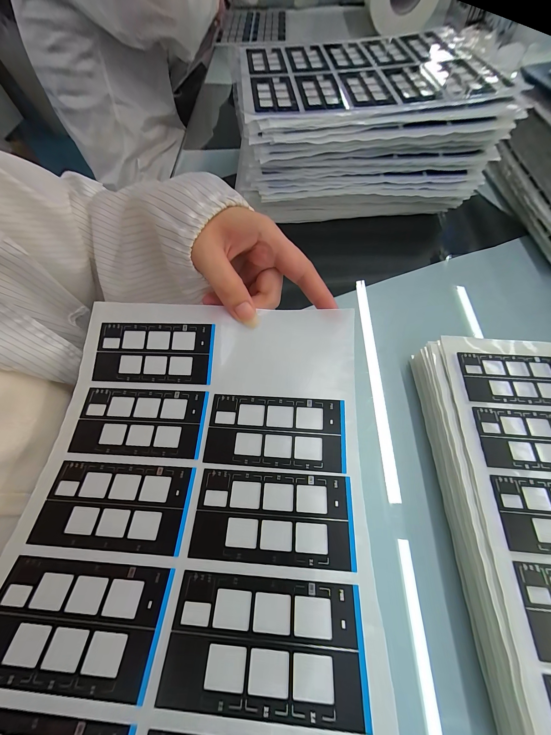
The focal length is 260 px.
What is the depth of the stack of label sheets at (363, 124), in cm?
34.0
